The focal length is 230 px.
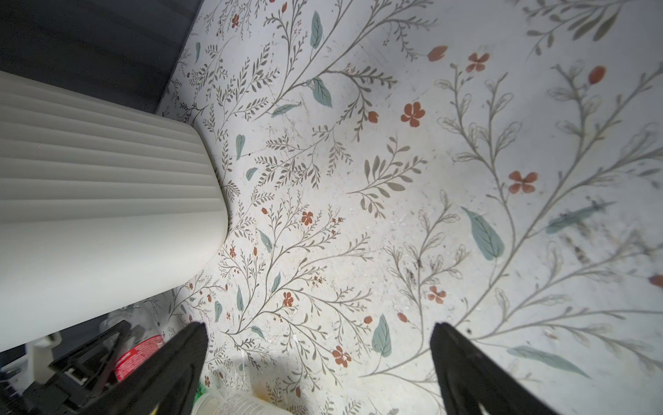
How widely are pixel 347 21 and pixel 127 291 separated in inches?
13.13

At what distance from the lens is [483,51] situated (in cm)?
14.5

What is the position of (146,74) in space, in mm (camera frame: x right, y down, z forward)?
(-306, -212, 409)

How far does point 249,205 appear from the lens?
28.6 cm

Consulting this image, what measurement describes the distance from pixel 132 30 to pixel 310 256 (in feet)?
1.391

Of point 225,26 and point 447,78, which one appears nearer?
point 447,78

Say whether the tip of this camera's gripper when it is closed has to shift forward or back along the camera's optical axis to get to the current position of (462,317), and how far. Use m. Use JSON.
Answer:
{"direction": "forward", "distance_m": 0.064}

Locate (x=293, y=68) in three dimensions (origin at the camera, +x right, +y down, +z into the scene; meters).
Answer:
(-0.027, -0.128, 0.235)

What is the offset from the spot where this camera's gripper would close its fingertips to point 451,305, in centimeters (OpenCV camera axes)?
(9.3, 1.6, 6.7)

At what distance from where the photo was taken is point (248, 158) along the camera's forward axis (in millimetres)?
284

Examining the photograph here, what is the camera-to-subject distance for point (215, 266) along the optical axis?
337 mm

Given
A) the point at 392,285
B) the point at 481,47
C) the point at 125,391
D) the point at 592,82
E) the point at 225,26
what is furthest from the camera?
the point at 225,26

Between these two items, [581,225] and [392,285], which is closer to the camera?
[581,225]

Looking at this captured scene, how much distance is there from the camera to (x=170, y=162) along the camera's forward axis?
0.891 feet

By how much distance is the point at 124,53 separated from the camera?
37.2 cm

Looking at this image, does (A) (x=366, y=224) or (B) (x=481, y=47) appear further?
(A) (x=366, y=224)

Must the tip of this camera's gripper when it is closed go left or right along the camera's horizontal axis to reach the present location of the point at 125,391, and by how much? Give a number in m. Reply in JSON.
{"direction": "left", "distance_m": 0.050}

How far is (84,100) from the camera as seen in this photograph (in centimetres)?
23.9

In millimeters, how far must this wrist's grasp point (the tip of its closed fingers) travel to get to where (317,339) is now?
158

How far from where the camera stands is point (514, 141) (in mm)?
138

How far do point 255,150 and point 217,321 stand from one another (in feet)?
0.792

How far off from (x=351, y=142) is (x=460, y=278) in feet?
0.415

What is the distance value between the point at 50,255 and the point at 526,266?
325 millimetres

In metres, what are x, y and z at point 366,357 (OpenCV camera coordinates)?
(0.041, 0.125, 0.201)

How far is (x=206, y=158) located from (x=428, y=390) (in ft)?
1.096

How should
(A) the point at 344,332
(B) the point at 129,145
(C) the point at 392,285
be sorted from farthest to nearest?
(B) the point at 129,145, (A) the point at 344,332, (C) the point at 392,285

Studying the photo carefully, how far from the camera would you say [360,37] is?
0.192 m
